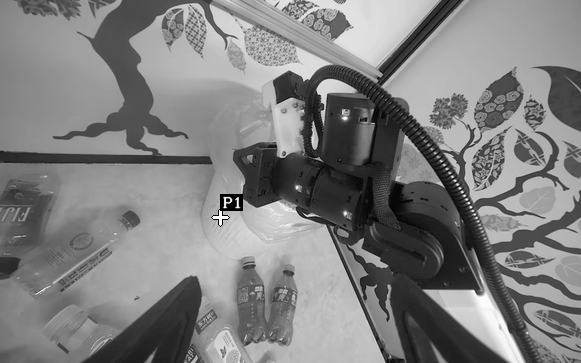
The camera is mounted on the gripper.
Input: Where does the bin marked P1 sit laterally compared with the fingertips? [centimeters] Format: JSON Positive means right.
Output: {"right_cm": -15}
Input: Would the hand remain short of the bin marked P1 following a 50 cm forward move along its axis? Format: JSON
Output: {"estimate": false}
